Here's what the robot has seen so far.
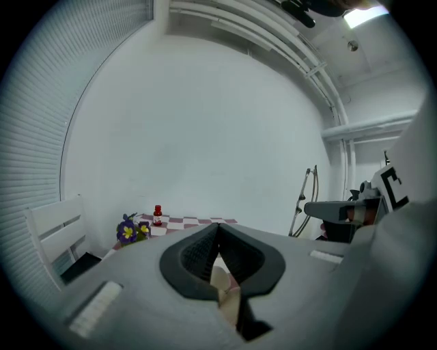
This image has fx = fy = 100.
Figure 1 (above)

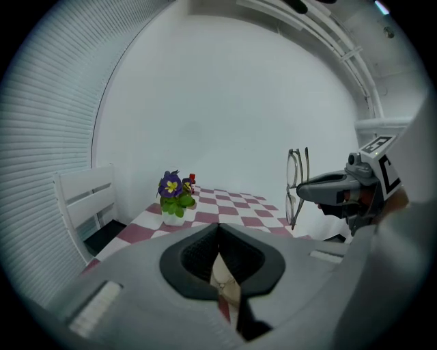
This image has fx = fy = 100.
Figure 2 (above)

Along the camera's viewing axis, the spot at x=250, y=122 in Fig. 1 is 0.782 m out.
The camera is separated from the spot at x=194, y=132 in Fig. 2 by 0.618 m.
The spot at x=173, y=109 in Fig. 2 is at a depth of 0.578 m.
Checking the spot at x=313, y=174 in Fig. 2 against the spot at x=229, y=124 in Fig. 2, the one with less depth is the spot at x=229, y=124 in Fig. 2.
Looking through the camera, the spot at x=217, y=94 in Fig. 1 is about 0.694 m away.
